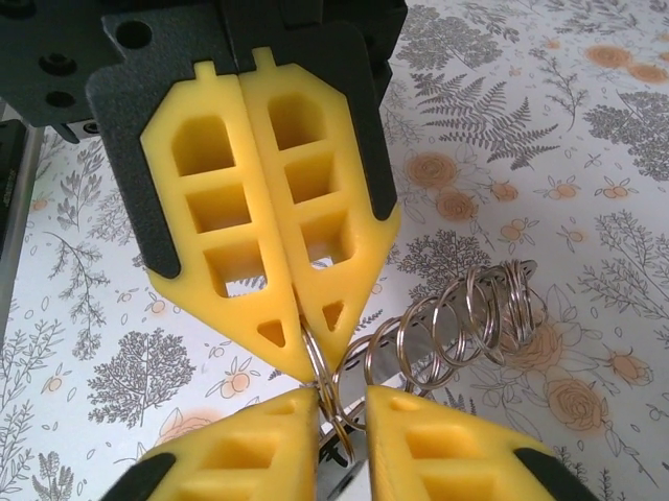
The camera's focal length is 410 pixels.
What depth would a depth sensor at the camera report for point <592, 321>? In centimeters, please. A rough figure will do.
About 24cm
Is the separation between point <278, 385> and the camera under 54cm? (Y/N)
Y
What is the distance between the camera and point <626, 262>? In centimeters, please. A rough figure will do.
About 26cm
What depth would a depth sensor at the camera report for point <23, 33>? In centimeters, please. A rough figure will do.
About 8cm
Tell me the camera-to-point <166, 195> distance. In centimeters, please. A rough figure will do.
About 8cm
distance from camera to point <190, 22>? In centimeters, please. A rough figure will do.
About 8cm
